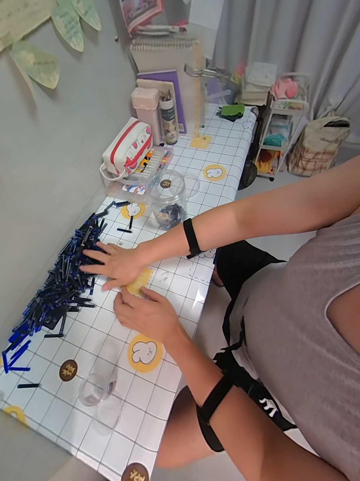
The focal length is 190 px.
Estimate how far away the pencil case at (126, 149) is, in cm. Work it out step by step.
Endpoints: (148, 124), (105, 178)
Actual size ≈ 21.8 cm
Apparent size = √((148 - 105)² + (178 - 124)²) = 69 px
Depth = focal length · actual size / apparent size = 190 · 21.8 / 69 = 60.0 cm
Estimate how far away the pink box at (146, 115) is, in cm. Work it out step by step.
Endpoints: (148, 88), (154, 145)
Actual size ≈ 20.7 cm
Apparent size = √((154 - 148)² + (145 - 88)²) = 57 px
Depth = focal length · actual size / apparent size = 190 · 20.7 / 57 = 69.0 cm
